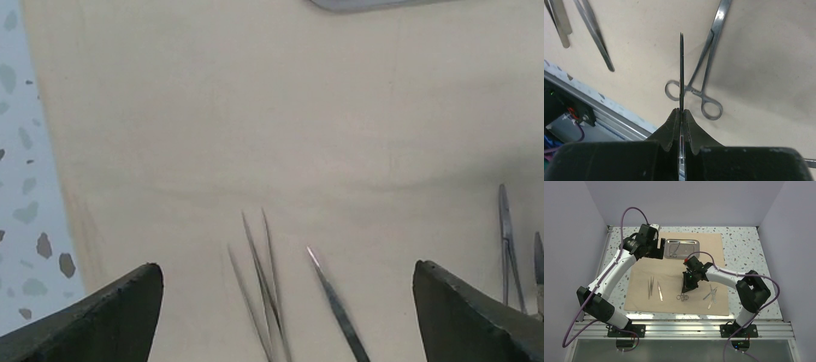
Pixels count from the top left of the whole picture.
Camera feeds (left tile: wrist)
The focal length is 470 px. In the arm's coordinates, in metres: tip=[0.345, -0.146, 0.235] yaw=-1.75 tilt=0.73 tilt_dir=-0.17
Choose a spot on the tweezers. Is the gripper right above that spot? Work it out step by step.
Tweezers: at (265, 297)
Going straight down, the gripper lands at: (300, 191)
Error right in the picture ~ -0.028 m
Error up in the picture ~ -0.085 m
Picture right, in the arm's axes = (cos(yaw), sin(yaw)) = (cos(-1.75), sin(-1.75)) = (-0.178, -0.984)
Picture up, in the arm's axes = (-sin(yaw), cos(yaw)) = (0.984, -0.178)
Move = error right * picture right + error up * picture up = -0.028 * (-0.178, -0.984) + (-0.085) * (0.984, -0.178) = (-0.079, 0.043) m
Target = tip + move = (0.345, -0.146) + (-0.079, 0.043) = (0.266, -0.103) m
Length of the move = sqrt((-0.079)**2 + 0.043**2) = 0.090 m
Lined up (within 0.02 m)? 0.090 >= 0.02, so no
